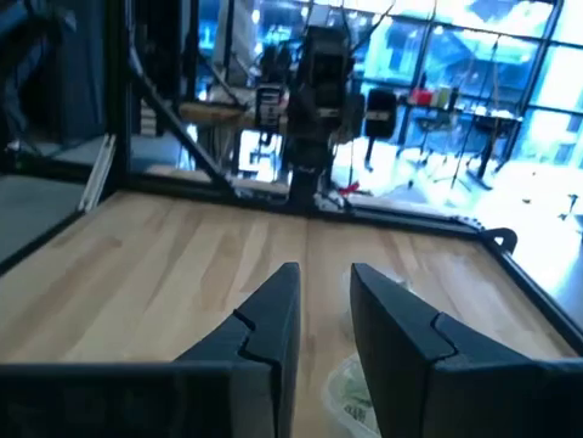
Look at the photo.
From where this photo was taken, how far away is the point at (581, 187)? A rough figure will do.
about 388 cm
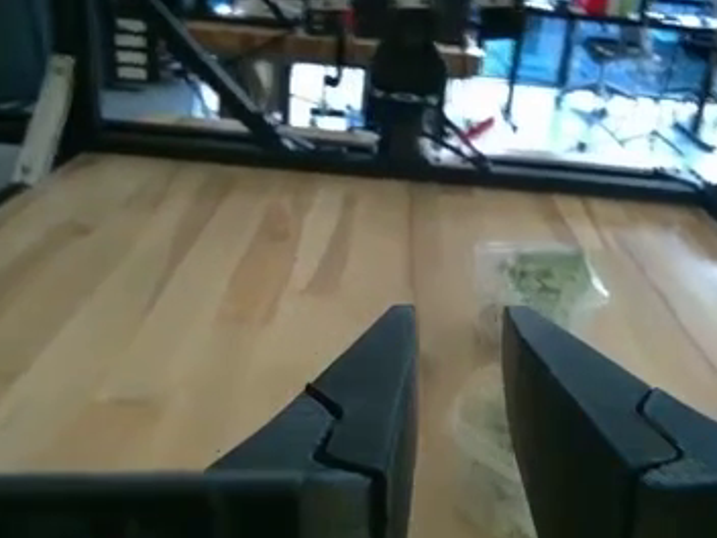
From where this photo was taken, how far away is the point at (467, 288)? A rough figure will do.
about 54 cm
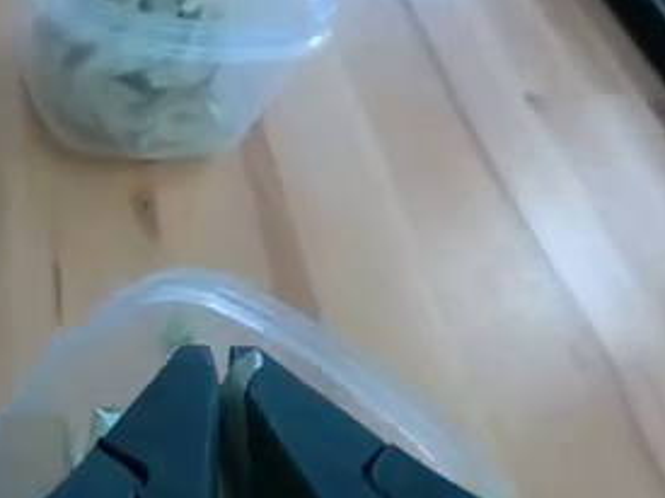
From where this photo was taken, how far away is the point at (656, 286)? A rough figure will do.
about 31 cm
